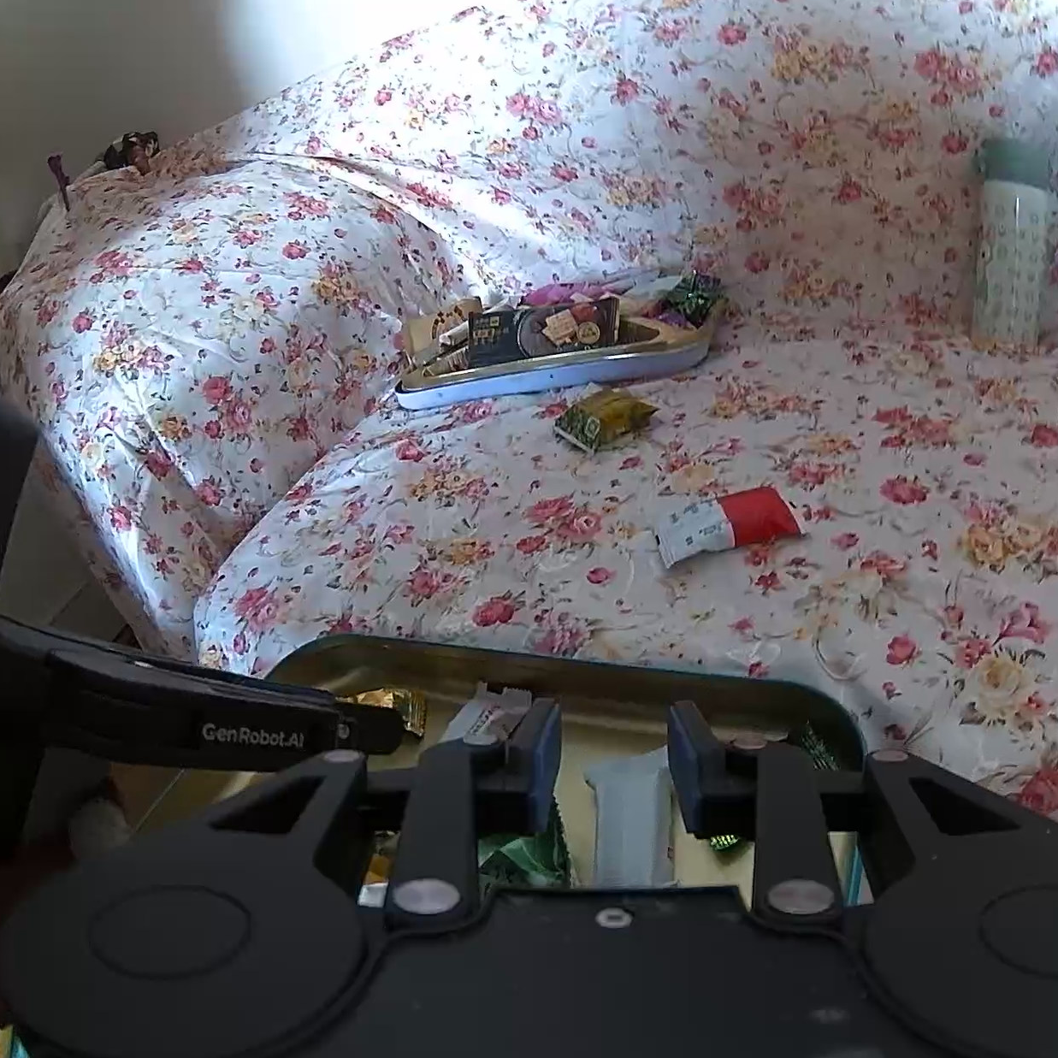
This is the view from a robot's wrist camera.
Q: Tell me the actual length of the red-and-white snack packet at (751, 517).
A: 7.2 cm
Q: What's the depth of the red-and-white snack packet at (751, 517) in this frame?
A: 32.6 cm
